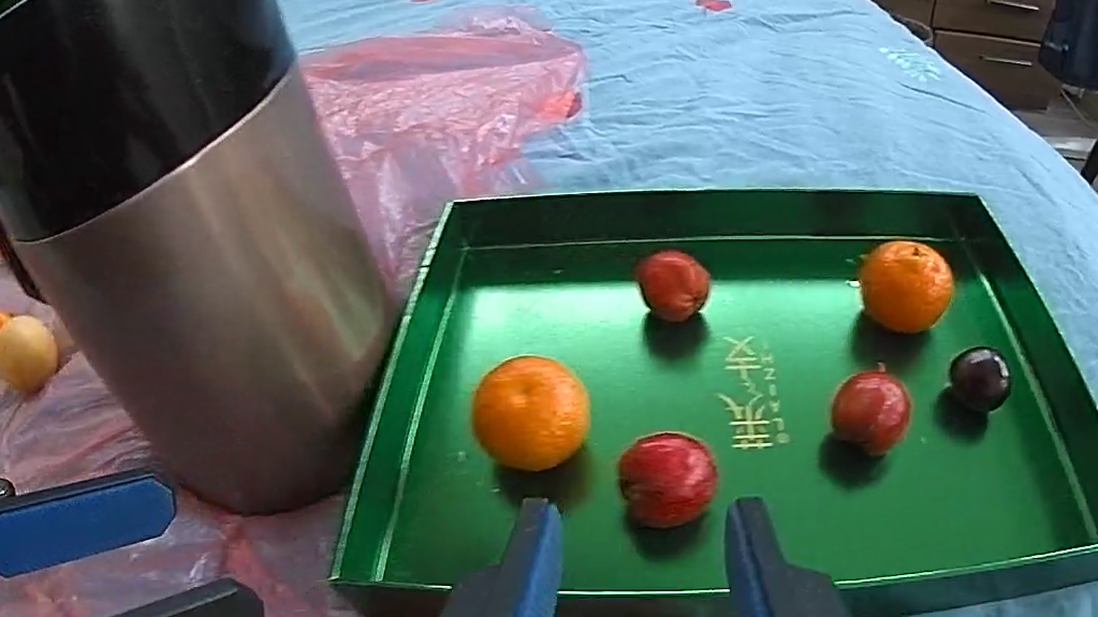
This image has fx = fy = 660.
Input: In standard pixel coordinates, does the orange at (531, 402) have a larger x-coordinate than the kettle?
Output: yes
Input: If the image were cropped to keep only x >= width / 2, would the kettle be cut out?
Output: yes
